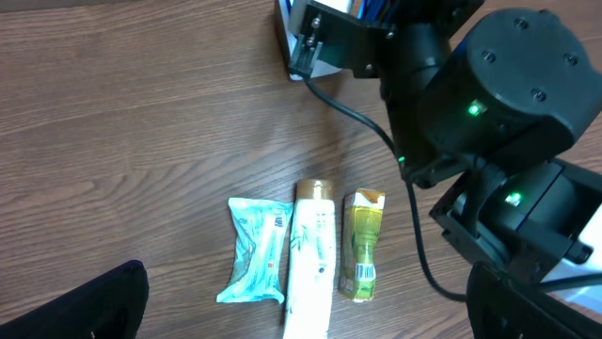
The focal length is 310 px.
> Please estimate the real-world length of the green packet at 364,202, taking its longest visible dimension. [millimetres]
131 mm
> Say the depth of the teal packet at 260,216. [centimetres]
38.4 cm
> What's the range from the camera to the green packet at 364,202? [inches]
14.9 in
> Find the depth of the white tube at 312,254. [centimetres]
37.0 cm
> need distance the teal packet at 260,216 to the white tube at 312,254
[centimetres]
8.1 cm
